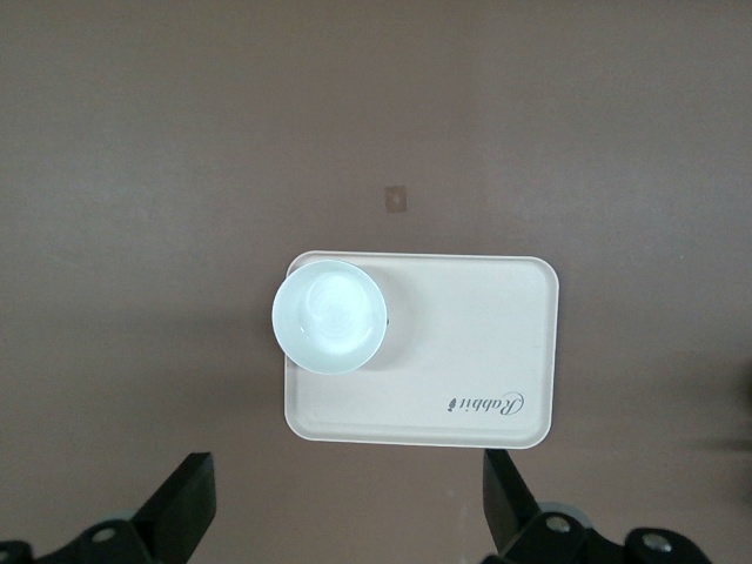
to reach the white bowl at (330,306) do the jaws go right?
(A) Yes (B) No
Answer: B
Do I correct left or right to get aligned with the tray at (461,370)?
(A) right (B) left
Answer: A
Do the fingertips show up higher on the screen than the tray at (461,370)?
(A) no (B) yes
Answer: A
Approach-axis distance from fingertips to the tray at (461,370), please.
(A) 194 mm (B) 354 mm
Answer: B
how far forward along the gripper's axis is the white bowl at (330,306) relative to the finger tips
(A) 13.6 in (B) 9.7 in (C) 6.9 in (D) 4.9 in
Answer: A
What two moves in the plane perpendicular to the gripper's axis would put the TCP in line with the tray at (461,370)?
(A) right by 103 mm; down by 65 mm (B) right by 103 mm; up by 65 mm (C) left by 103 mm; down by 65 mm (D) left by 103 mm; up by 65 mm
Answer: A
